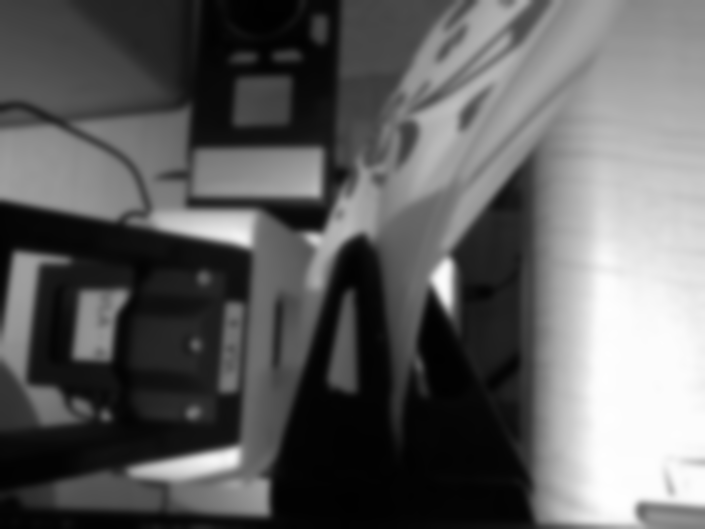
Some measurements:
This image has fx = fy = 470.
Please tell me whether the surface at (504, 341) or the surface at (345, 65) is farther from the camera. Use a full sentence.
Of the surface at (504, 341) and the surface at (345, 65), the one sitting further away is the surface at (345, 65).
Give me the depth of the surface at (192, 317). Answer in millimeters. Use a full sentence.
The image puts the surface at (192, 317) at a depth of 207 millimetres.
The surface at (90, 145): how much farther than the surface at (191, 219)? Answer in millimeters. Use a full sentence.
The extra depth of the surface at (90, 145) over the surface at (191, 219) is 1020 millimetres.
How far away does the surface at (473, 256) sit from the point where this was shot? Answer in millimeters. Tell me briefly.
The surface at (473, 256) sits 1054 millimetres from the camera.
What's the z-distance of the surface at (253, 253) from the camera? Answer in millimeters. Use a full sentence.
From the look of it, the surface at (253, 253) is 227 millimetres from the camera.
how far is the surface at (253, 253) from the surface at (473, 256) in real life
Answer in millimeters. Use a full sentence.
The 3D distance between the surface at (473, 256) and the surface at (253, 253) comes to 884 millimetres.
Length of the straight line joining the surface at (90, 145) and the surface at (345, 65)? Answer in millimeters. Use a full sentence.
The surface at (90, 145) and the surface at (345, 65) sit about 715 millimetres from each other.
